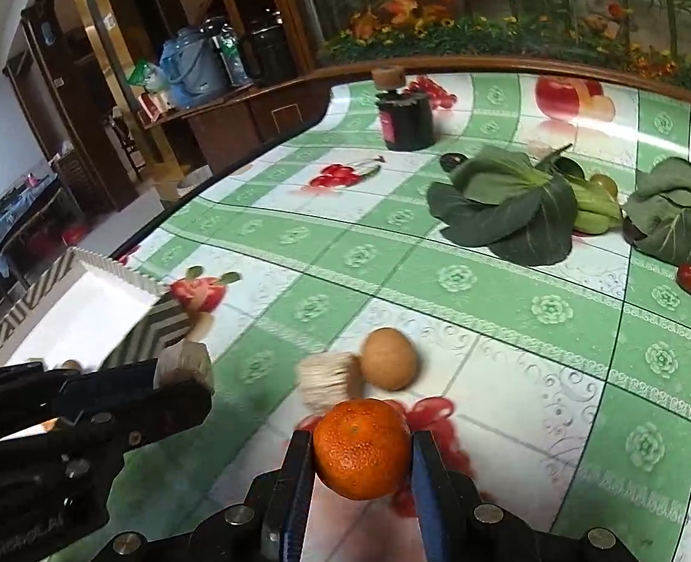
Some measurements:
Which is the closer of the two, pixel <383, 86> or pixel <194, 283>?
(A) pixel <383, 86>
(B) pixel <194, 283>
B
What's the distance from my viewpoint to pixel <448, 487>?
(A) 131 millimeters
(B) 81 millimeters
B
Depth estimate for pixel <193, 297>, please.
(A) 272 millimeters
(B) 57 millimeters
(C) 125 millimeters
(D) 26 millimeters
A
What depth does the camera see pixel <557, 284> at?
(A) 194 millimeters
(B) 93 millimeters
A
